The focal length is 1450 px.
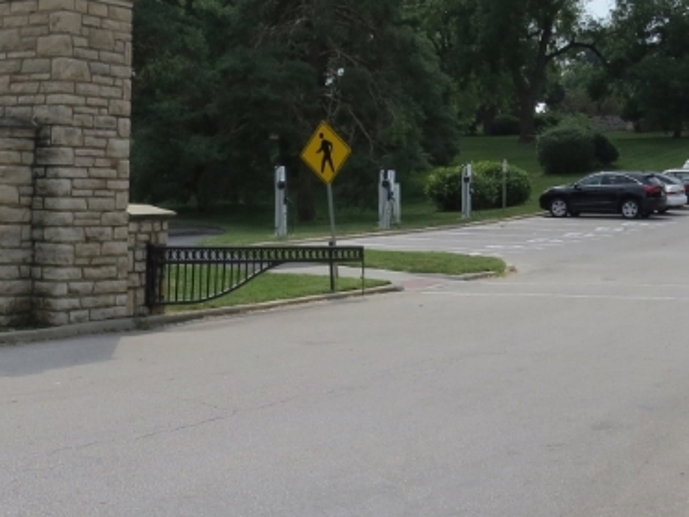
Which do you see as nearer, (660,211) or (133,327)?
(133,327)

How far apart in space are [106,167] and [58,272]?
1229 mm

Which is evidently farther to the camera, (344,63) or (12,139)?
(344,63)

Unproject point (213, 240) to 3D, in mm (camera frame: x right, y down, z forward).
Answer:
(-3202, -442, 35724)

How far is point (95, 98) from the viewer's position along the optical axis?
50.6 ft

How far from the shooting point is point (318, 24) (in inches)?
1764

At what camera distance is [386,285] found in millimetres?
22407

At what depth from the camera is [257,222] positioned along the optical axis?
49075mm

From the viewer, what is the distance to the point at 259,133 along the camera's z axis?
1825 inches

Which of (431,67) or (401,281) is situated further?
(431,67)

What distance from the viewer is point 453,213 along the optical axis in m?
47.2

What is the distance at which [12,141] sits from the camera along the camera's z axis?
1512 cm

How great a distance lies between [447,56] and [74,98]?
64.2 meters

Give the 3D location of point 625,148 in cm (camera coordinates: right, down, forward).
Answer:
(1481, -580, 7594)

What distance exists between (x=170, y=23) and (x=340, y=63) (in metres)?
5.96

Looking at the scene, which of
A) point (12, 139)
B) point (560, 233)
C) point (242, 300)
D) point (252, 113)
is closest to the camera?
point (12, 139)

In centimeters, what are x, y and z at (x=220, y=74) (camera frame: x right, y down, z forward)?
(-390, -581, 4579)

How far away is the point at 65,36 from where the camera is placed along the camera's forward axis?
15036 millimetres

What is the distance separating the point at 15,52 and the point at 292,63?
2972cm

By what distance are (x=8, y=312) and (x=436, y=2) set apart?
63.4 metres

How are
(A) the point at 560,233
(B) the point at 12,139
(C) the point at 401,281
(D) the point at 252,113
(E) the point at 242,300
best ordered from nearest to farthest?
(B) the point at 12,139
(E) the point at 242,300
(C) the point at 401,281
(A) the point at 560,233
(D) the point at 252,113

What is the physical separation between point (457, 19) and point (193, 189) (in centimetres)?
3176

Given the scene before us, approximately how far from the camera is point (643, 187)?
4302cm
